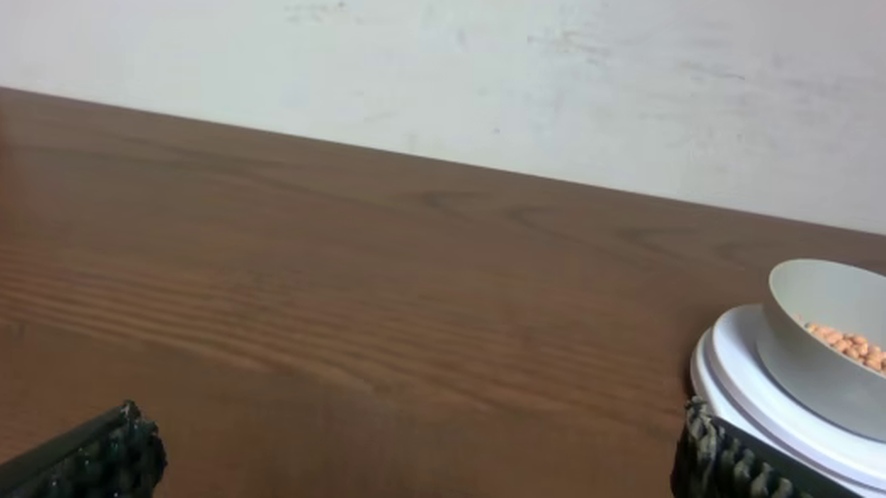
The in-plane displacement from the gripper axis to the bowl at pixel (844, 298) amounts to 27.2 centimetres to the right and 11.0 centimetres down.
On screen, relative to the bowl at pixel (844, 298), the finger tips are lower.
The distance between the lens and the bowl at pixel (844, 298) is 35.1 centimetres.
